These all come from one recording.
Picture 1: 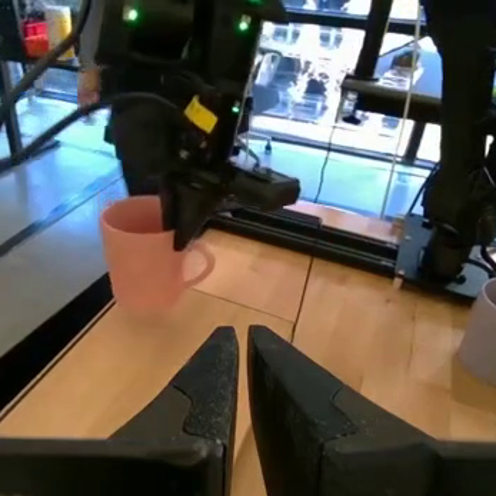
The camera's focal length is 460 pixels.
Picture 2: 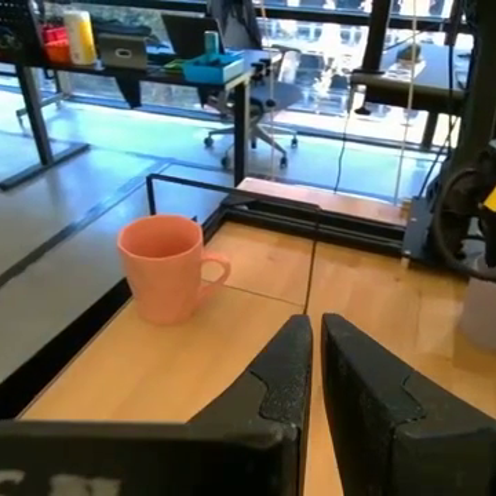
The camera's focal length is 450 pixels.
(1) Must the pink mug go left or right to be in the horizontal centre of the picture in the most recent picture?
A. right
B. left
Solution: A.
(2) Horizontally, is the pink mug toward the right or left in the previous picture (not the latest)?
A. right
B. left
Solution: B.
